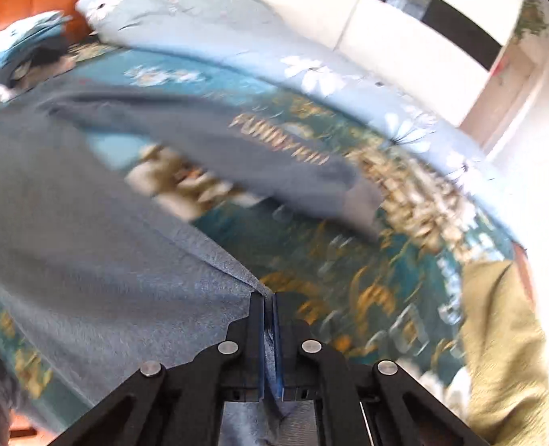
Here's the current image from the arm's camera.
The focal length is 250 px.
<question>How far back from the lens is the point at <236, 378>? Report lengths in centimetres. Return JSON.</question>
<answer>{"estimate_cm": 6.3}</answer>
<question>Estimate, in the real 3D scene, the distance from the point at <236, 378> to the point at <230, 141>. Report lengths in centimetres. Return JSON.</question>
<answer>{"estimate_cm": 28.2}</answer>
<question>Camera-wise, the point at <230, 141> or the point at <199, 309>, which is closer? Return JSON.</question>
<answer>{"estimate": "point at <199, 309>"}</answer>
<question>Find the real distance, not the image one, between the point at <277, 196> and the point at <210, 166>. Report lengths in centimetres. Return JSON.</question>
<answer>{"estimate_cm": 8.1}</answer>
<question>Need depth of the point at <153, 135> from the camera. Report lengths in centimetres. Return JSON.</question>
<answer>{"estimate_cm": 26.7}</answer>
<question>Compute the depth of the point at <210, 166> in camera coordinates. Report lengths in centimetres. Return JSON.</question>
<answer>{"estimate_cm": 26.1}</answer>
